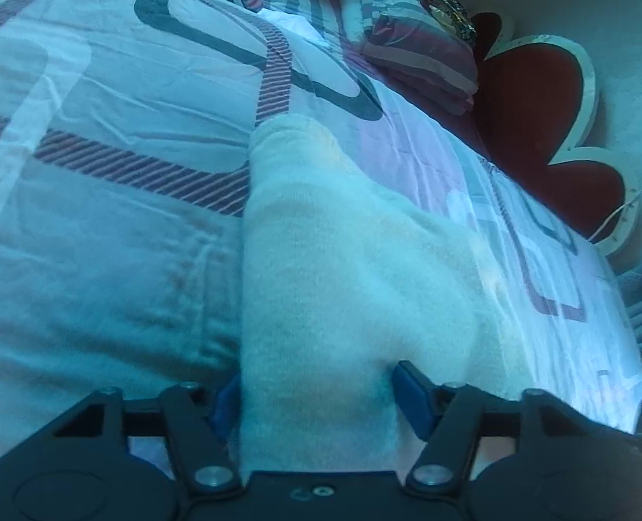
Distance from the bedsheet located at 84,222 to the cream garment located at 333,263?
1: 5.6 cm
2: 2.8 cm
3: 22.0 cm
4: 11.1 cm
4
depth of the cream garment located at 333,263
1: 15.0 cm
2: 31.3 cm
1
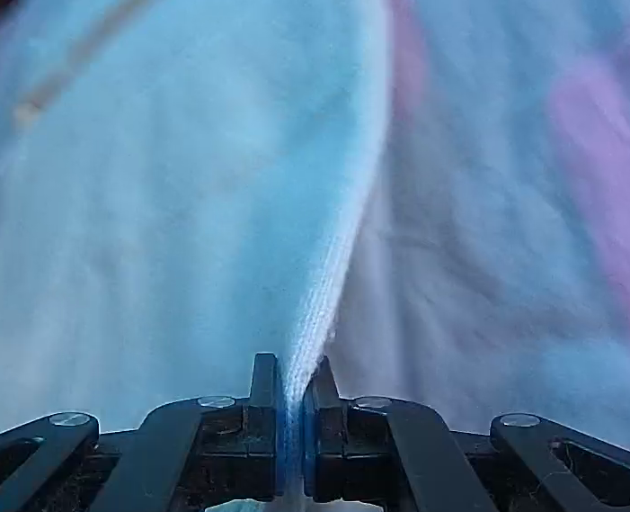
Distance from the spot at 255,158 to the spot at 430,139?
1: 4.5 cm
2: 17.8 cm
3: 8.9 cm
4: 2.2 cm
3
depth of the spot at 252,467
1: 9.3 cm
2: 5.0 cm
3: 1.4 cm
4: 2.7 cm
1
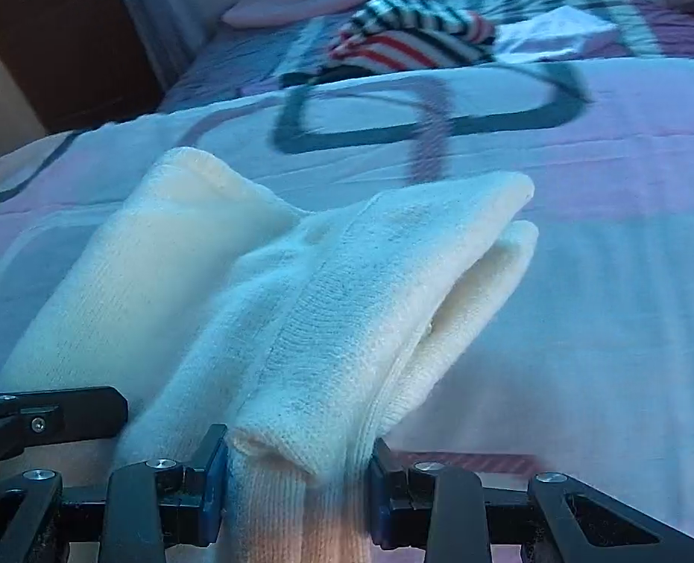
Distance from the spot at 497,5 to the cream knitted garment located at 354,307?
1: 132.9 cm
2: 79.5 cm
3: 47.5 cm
1
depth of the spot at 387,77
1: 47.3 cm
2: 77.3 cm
1
